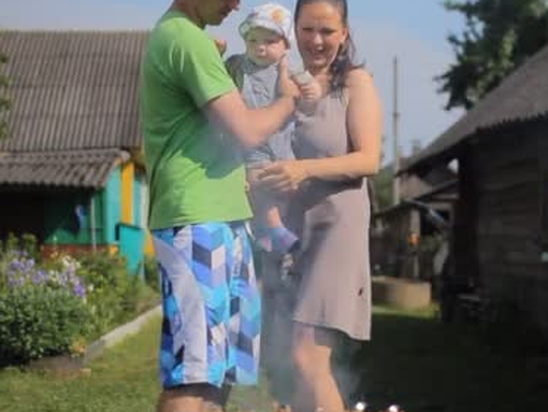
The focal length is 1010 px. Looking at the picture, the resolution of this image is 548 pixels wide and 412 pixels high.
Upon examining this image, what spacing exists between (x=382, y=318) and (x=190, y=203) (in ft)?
41.7

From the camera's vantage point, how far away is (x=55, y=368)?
8.29 metres

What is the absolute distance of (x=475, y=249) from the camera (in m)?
15.6

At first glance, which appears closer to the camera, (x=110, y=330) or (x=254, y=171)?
(x=254, y=171)

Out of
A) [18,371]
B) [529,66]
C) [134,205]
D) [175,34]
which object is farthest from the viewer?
[134,205]

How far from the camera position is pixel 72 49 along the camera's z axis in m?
22.8

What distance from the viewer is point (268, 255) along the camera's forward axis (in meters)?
3.41

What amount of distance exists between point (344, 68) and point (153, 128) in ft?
2.64

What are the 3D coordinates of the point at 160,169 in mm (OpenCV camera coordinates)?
(-326, -104, 2894)

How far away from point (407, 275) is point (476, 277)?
14027 millimetres

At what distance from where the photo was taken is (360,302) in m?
3.31

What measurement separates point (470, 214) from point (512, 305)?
353 centimetres

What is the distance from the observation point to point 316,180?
3.25 meters

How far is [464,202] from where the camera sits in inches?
616

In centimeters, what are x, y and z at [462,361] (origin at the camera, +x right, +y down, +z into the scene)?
(173, 143, 933)

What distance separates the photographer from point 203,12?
2.94 metres

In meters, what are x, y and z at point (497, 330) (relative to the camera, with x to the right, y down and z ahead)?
(2.58, 1.43, 11.70)

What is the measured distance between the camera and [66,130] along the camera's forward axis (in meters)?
20.1

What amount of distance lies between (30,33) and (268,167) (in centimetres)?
2187

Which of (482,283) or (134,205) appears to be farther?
(134,205)

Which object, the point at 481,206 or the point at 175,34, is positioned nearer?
the point at 175,34

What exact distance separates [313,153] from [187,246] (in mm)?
767

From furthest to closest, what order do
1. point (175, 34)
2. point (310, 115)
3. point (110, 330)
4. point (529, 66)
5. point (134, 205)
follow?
point (134, 205) > point (529, 66) > point (110, 330) > point (310, 115) > point (175, 34)
